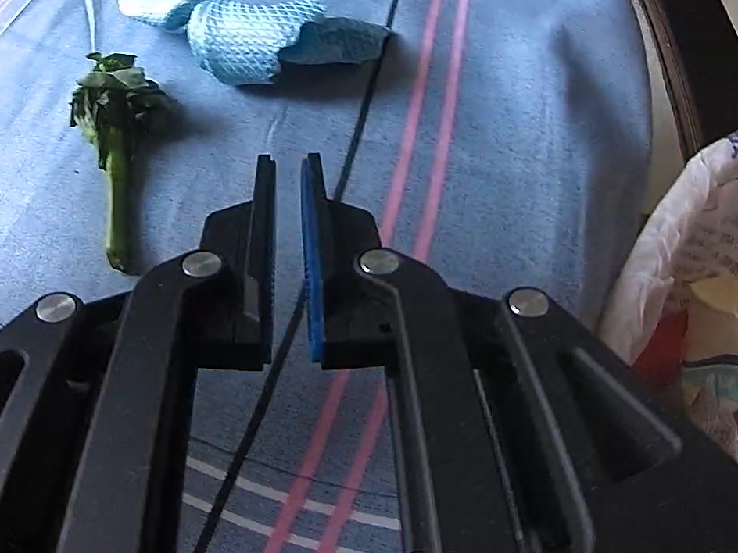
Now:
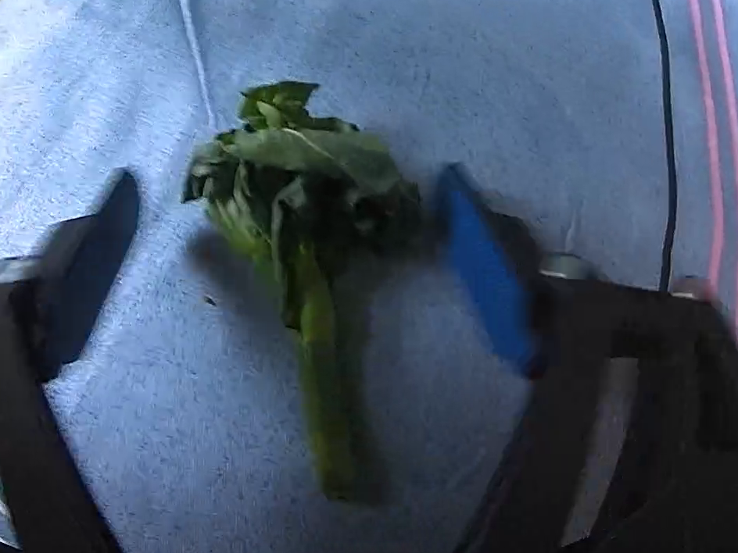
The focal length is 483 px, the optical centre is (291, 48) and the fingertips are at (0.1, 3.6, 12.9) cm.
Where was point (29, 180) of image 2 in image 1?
[1, 136]
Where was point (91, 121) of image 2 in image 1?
[36, 102]
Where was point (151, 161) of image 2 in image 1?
[63, 114]
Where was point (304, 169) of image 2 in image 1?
[107, 86]
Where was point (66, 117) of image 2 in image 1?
[24, 102]
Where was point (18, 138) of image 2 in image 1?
out of view
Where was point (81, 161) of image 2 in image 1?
[29, 121]
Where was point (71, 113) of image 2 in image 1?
[26, 100]
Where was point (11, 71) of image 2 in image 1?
out of view
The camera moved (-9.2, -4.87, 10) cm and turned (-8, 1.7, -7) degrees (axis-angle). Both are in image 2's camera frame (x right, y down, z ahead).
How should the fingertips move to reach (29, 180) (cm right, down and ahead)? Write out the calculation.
Same point in image 1: (1, 136)
Lens distortion: large, but it has little effect on this depth
With the camera's turn undone = (1, 136) rotated by (8, -1.7, 7) degrees = (-20, 32)
Disparity in y = 32 − 180 = -148 px
Pixels from centre = 32 − 48 = -16 px
Depth = (focal length × move down − pixels from centre × move ahead) ÷ disparity = (483 × (-4.87) − (-16) × 10) ÷ (-148) = (-2352.21 − (-160)) ÷ (-148) = -2192.21 ÷ (-148) = 14.8 cm
Right of the camera ≈ -9.3 cm
Down from the camera ≈ 4.7 cm
Offset = (right, down, depth) − fingertips = (-9.3, 4.7, 14.8) − (0.1, 3.6, 12.9) = (-9.4, 1.1, 1.9) cm
Would closing now pinch that exact spot? no
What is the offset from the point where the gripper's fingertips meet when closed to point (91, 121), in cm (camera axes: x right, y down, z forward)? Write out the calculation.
Same point in image 1: (36, 102)
Lens distortion: large, but it has little effect on this depth
With the camera's turn undone = (36, 102) rotated by (8, -1.7, 7) degrees = (17, 2)
Disparity in y = 2 − 121 = -119 px
Pixels from centre = 2 − 48 = -46 px
Depth = (focal length × move down − pixels from centre × move ahead) ÷ disparity = (483 × (-4.87) − (-46) × 10) ÷ (-119) = (-2352.21 − (-460)) ÷ (-119) = -1892.21 ÷ (-119) = 15.9 cm
Right of the camera ≈ -7.1 cm
Down from the camera ≈ 2.6 cm
Offset = (right, down, depth) − fingertips = (-7.1, 2.6, 15.9) − (0.1, 3.6, 12.9) = (-7.2, -1.0, 3.0) cm
Would closing now pinch that exact spot? no
